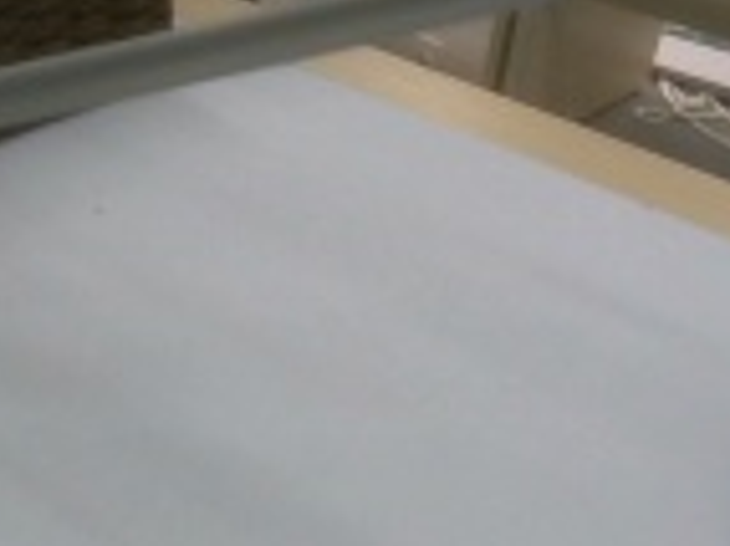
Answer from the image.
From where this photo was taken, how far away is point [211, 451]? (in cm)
31.9
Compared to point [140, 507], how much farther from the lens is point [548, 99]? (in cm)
181.8
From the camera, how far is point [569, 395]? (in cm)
36.6
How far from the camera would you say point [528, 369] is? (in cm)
37.4
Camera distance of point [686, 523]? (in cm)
32.2
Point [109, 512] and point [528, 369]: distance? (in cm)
15.0
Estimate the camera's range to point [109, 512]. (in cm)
29.3
